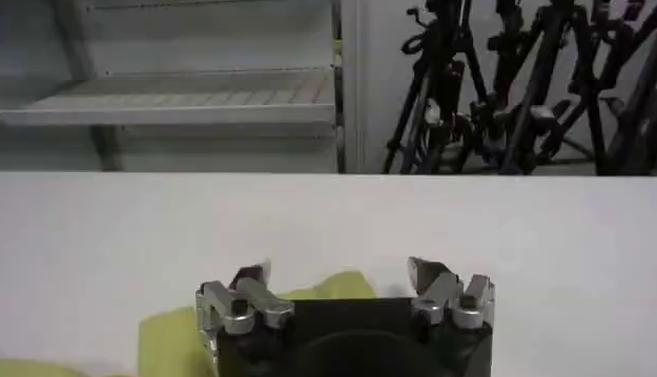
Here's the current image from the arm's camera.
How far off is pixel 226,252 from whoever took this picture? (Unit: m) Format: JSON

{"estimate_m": 0.277}

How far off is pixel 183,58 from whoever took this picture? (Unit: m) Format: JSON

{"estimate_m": 1.165}

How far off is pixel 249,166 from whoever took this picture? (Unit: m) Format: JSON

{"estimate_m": 1.290}

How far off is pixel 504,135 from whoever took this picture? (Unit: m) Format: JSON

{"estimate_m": 0.931}

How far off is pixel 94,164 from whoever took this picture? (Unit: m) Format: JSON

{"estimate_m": 1.295}

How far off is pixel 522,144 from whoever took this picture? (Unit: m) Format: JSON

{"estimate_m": 0.956}

